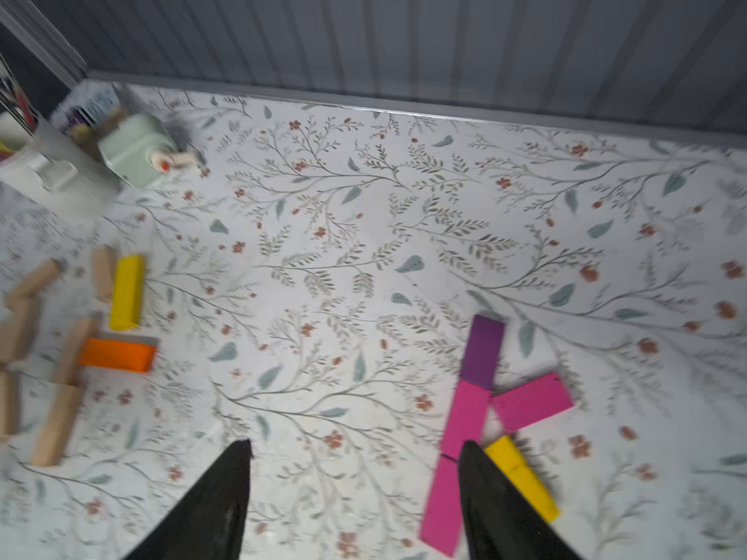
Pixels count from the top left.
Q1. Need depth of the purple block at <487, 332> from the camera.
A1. Roughly 30.0 cm

